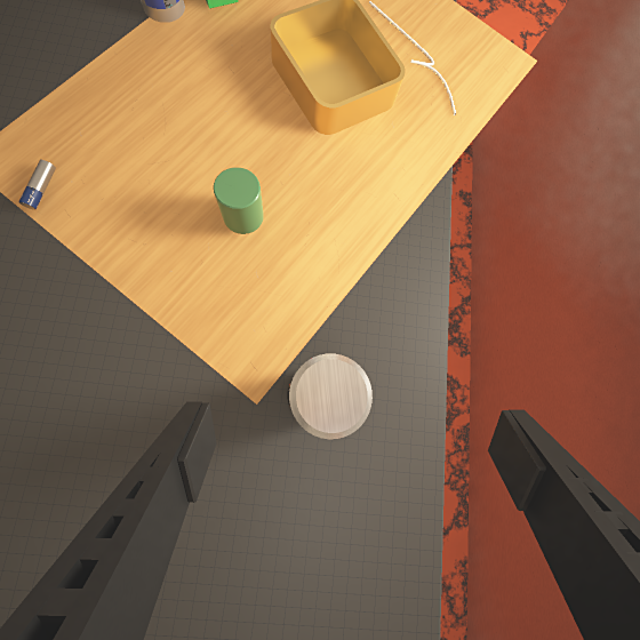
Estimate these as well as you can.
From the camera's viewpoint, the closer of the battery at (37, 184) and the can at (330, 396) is the can.
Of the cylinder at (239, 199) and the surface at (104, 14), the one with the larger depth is the surface at (104, 14).
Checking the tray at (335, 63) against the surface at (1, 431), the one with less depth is the surface at (1, 431).
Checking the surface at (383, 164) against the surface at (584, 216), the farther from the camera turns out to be the surface at (584, 216).
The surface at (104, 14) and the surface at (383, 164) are 37.8 centimeters apart.
